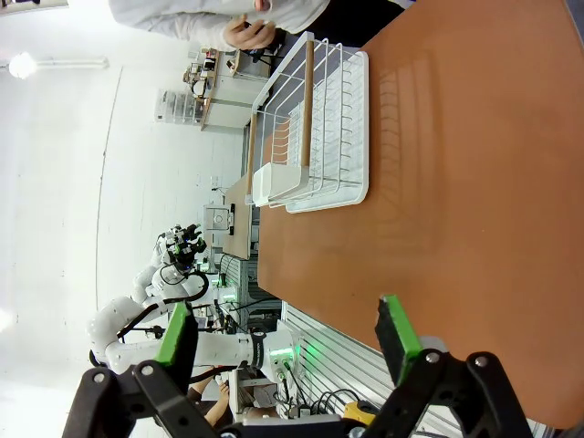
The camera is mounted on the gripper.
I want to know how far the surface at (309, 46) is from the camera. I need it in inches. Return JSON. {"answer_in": 21.0}
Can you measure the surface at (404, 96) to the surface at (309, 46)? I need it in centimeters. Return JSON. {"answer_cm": 19.0}
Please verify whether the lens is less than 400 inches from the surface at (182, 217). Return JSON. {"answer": true}
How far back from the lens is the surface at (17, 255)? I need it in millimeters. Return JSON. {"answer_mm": 4093}
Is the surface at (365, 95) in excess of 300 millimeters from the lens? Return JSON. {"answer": true}
